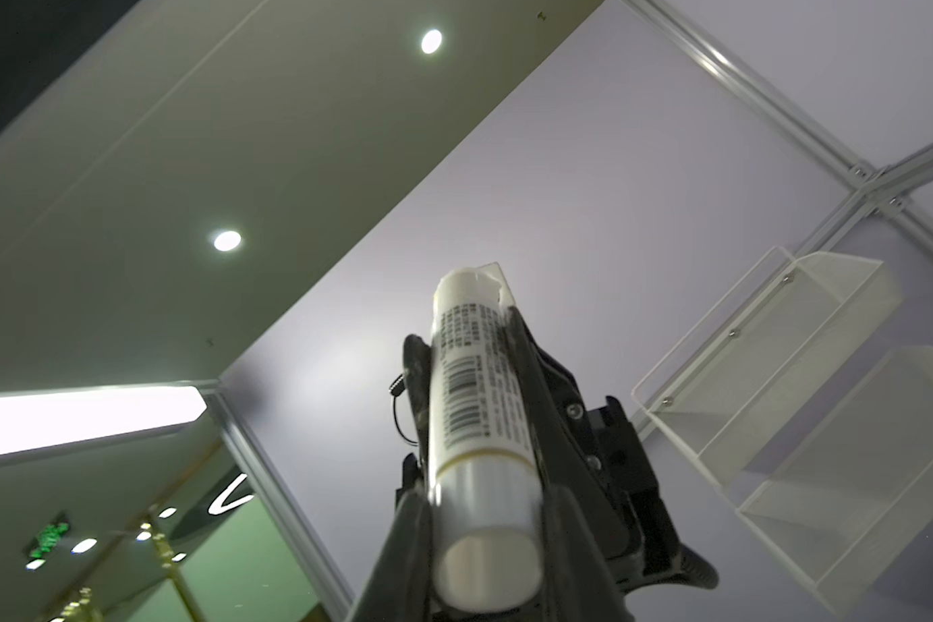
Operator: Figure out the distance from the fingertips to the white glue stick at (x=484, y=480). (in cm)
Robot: 1.5 cm.
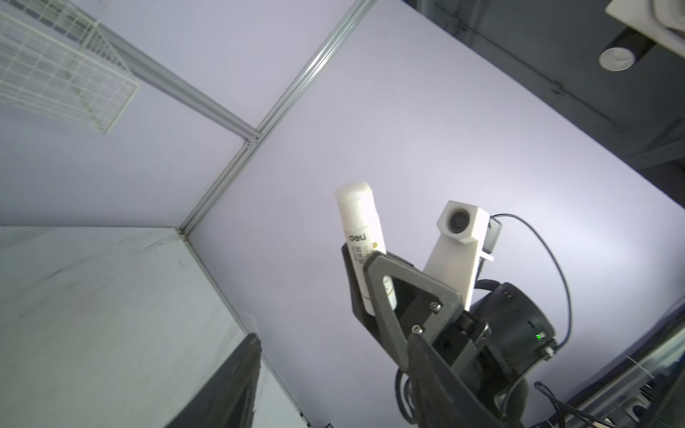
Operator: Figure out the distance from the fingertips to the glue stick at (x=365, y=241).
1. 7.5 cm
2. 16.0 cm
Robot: 1.
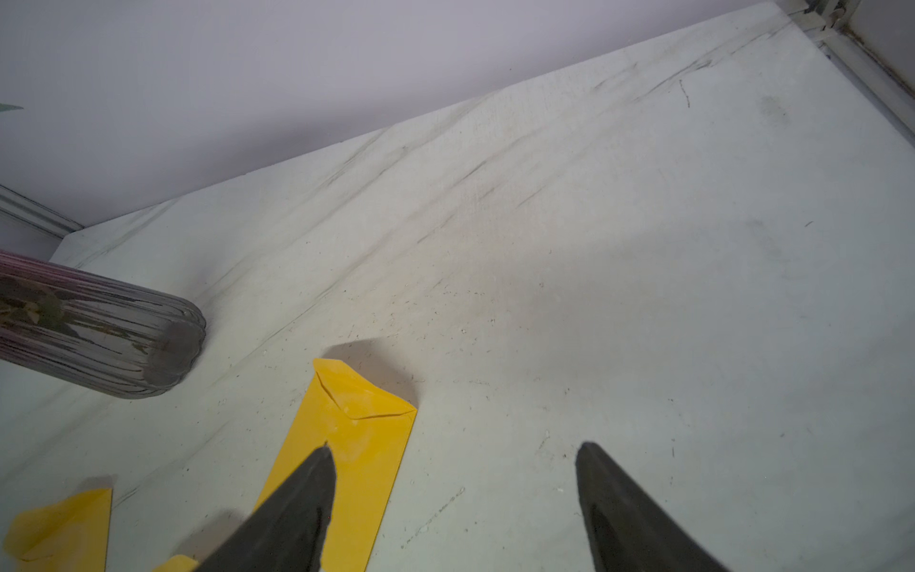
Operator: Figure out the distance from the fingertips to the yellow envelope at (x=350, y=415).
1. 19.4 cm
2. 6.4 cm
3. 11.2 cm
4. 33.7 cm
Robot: 1.
